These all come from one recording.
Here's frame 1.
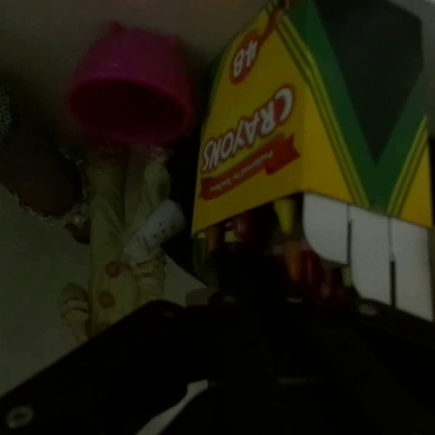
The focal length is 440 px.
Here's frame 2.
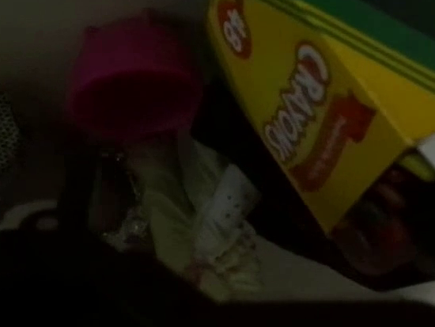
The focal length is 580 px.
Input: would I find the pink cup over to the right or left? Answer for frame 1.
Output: left
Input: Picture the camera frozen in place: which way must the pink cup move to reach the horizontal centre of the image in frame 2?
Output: right
